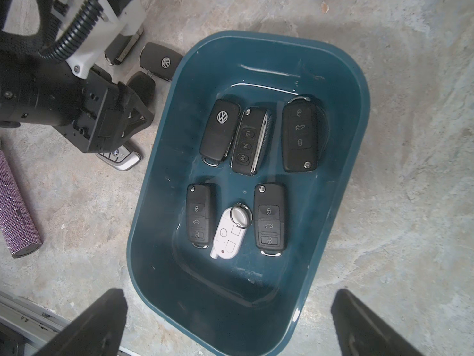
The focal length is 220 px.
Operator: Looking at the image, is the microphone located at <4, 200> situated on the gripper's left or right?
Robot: Left, that's it.
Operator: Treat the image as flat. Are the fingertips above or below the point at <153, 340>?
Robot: In the image, the fingertips are above the point at <153, 340>.
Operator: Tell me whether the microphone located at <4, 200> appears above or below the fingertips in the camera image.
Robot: The microphone located at <4, 200> appears above the fingertips in the camera image.
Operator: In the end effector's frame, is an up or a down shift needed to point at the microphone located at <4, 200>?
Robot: In the gripper's own frame, pointing straight at the microphone located at <4, 200> requires the gripper to move down.
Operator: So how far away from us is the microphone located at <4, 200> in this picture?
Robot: The camera is 36 cm from the microphone located at <4, 200>.
